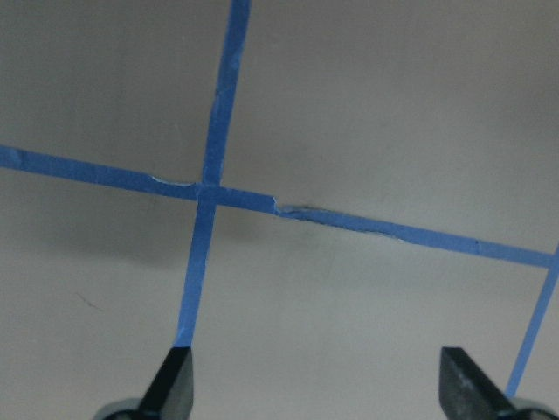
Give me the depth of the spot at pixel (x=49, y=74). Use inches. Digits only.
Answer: 7.5
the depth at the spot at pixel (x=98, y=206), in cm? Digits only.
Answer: 20.8
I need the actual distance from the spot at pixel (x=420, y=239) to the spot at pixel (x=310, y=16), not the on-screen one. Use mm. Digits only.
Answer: 143
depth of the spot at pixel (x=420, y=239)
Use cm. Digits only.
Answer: 25.0
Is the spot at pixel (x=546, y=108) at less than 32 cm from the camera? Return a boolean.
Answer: true
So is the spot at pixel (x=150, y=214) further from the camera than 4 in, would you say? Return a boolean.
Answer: true
